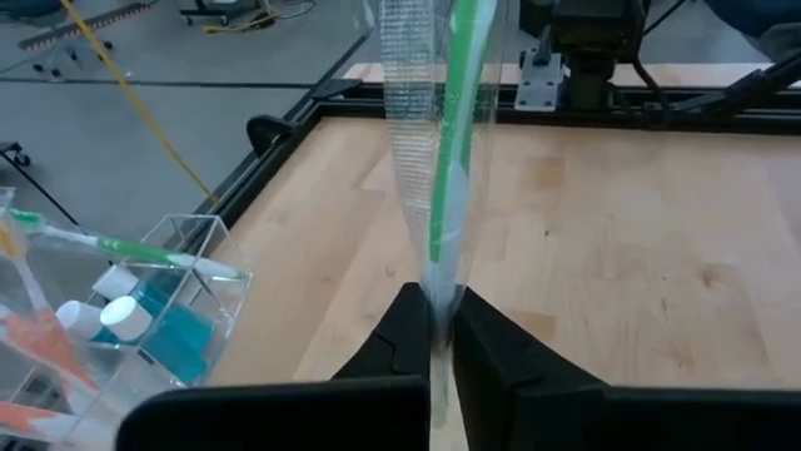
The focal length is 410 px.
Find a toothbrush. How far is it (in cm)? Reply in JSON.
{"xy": [31, 221], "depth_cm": 25.7}
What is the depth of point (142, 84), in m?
3.063
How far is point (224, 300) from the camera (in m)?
0.353
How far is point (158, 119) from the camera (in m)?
2.612
